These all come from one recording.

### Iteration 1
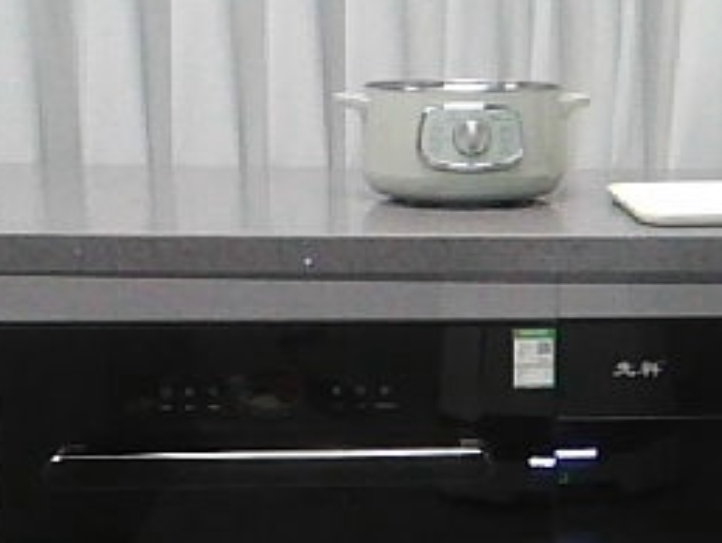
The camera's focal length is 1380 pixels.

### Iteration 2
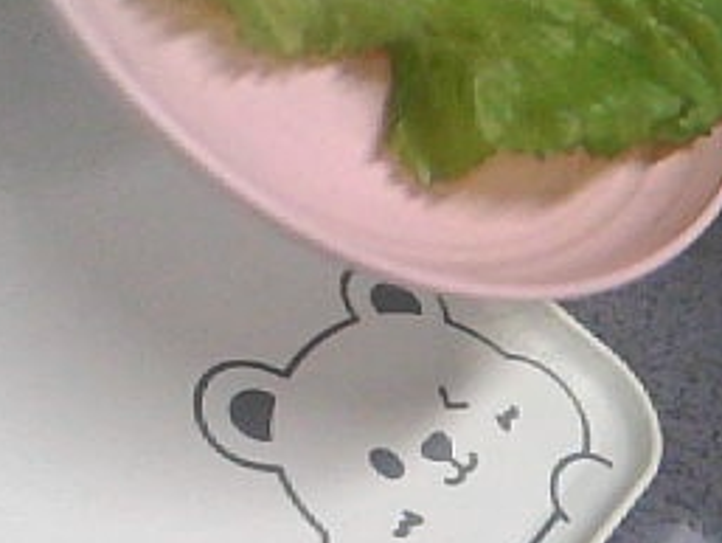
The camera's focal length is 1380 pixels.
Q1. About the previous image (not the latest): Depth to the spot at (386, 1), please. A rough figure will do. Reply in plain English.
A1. The spot at (386, 1) sits about 6 ft away.

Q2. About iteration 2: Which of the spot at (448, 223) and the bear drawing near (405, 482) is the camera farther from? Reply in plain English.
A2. The bear drawing near (405, 482).

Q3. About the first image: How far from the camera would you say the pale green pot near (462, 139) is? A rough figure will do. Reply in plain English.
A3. Approximately 5 ft.

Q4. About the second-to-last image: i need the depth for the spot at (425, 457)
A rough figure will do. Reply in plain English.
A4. Its depth is about 5 ft.

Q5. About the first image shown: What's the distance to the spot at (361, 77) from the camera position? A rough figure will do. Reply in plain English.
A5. Close to 7 ft.

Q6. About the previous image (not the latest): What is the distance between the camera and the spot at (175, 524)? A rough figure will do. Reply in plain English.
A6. I'd estimate 5 ft.

